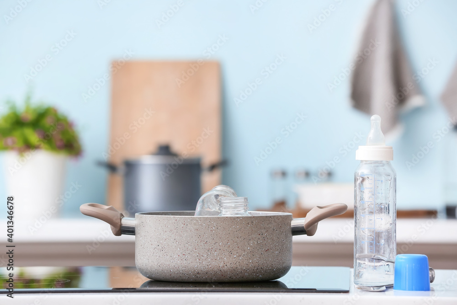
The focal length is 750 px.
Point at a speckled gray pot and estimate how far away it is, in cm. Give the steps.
Location: (213, 242)
Edge pixels: (79, 209), (342, 212)
Apparent span = sqrt((342 - 79)**2 + (212 - 209)**2) = 263 px
Actual span ~ 30.8 cm
Depth = focal length * actual span / apparent span = 750 * 30.8 / 263 = 87.8 cm
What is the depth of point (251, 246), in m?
0.88
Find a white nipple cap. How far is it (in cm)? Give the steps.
Location: (375, 144)
Edge pixels: (374, 160), (377, 115)
Apparent span = sqrt((377 - 374)**2 + (160 - 115)**2) = 45 px
Actual span ~ 5.4 cm
Depth = focal length * actual span / apparent span = 750 * 5.4 / 45 = 90.0 cm
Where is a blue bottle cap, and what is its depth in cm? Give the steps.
Location: (411, 273)
Edge pixels: (406, 254), (417, 291)
Apparent span = sqrt((417 - 406)**2 + (291 - 254)**2) = 39 px
Actual span ~ 4.4 cm
Depth = focal length * actual span / apparent span = 750 * 4.4 / 39 = 84.6 cm
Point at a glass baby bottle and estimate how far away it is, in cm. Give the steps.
Location: (374, 211)
Edge pixels: (373, 285), (375, 115)
Apparent span = sqrt((375 - 373)**2 + (285 - 115)**2) = 170 px
Actual span ~ 20.7 cm
Depth = focal length * actual span / apparent span = 750 * 20.7 / 170 = 91.3 cm
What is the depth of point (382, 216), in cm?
91.7
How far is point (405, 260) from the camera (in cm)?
86.7
